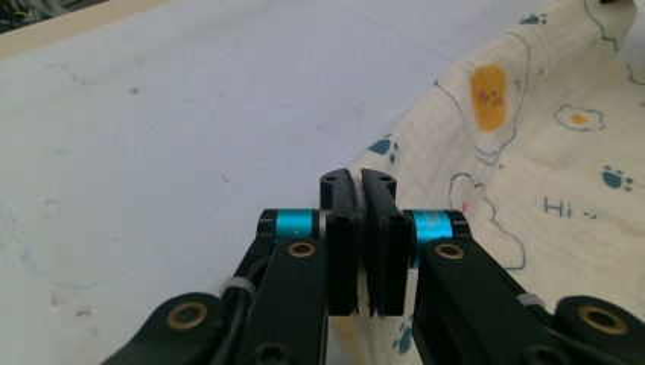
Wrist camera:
Quick one: depth of the point at (x=469, y=131)? 179 mm.
From the camera, how far is the cloth at (x=533, y=152)? 199 mm.
Is the point at (x=257, y=172) in front of the point at (x=560, y=122), as seen from the camera? Yes.
